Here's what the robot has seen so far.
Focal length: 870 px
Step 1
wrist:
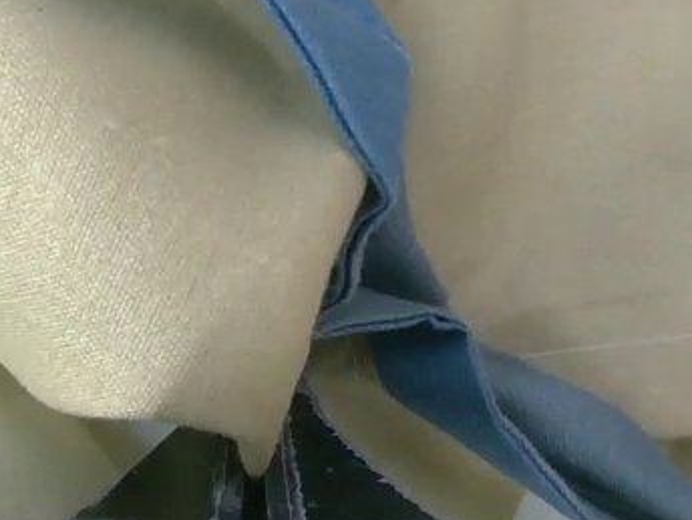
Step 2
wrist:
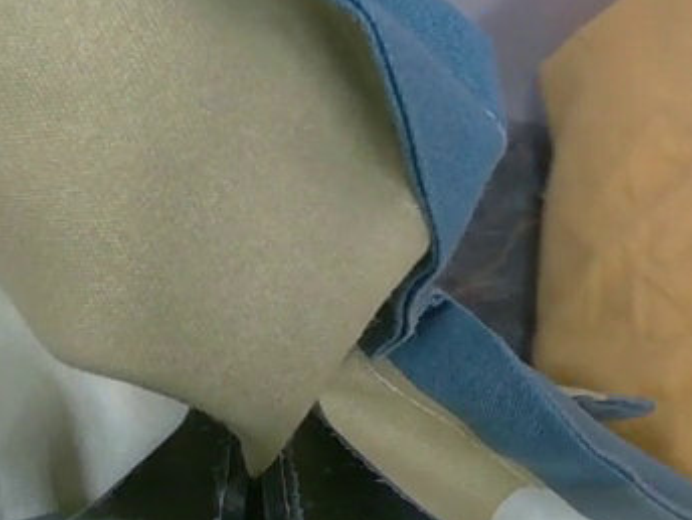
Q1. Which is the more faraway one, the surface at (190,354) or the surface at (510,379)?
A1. surface at (510,379)

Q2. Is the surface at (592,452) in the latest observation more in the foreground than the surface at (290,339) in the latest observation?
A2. no

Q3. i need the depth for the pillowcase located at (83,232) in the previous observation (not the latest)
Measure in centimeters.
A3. 8.2

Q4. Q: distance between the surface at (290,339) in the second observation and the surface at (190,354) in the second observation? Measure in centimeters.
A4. 1.1

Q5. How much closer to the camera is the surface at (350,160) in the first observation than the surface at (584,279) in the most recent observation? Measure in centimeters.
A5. 29.3

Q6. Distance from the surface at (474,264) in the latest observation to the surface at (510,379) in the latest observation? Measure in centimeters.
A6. 36.9

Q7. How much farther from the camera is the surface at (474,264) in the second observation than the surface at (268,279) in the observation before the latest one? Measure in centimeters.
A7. 47.1

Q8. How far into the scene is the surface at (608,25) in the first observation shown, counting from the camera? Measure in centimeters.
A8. 20.4

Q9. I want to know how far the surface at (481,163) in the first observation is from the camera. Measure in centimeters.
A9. 20.2

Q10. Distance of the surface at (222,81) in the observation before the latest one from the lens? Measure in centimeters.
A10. 9.3

